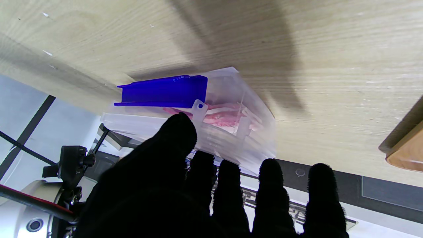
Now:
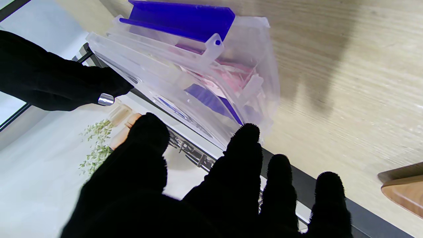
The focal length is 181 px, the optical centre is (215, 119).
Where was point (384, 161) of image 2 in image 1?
[371, 136]
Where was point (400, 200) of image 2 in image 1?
[414, 164]
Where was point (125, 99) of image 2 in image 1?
hidden
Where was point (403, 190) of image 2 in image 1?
[408, 155]
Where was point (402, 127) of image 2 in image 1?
[355, 105]
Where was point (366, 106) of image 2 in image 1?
[317, 100]
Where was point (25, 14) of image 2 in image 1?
[50, 120]
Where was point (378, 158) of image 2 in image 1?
[365, 135]
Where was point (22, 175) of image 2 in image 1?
out of view
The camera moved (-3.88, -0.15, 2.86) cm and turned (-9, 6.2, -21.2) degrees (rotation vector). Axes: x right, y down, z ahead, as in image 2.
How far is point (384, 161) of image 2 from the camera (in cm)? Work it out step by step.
Match in image 1: (371, 136)
Lens distortion: small
Corrected for the turn = (371, 136) rotated by (9, -6.2, 21.2) degrees = (327, 154)
Shift in x = 327 - 384 = -57 px
Pixels from centre = 327 - 215 = 112 px
Depth = (focal length × move right - pixels from centre × move ahead) / shift = (181 × (-3.88) - 112 × 2.86) / (-57) = (-702.28 - 320.32) / (-57) = -1022.6 / (-57) = 17.9 cm
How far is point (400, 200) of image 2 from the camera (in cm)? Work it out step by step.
Match in image 1: (414, 164)
Lens distortion: too large to triangulate
Estimated depth ≈ 20.3 cm
